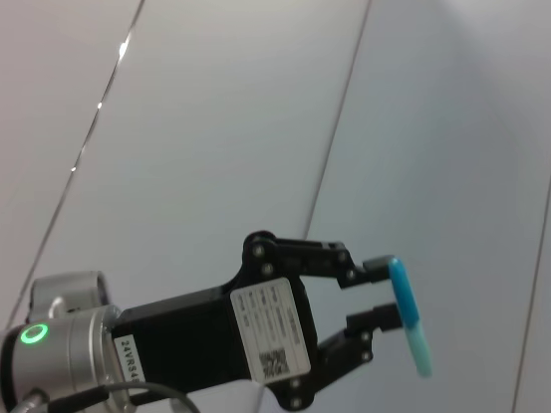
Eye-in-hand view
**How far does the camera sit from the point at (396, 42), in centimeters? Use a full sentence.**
The point at (396, 42) appears at a camera distance of 94.6 cm.

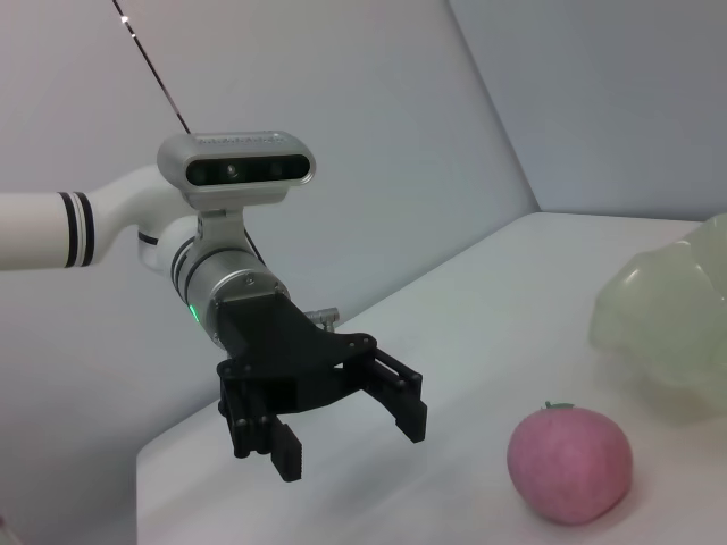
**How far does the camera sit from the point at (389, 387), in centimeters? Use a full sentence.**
The point at (389, 387) appears at a camera distance of 36.4 cm.

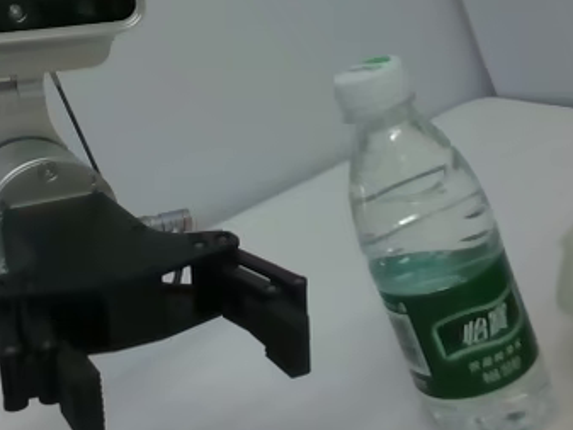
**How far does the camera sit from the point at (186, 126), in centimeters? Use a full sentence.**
The point at (186, 126) appears at a camera distance of 88.0 cm.

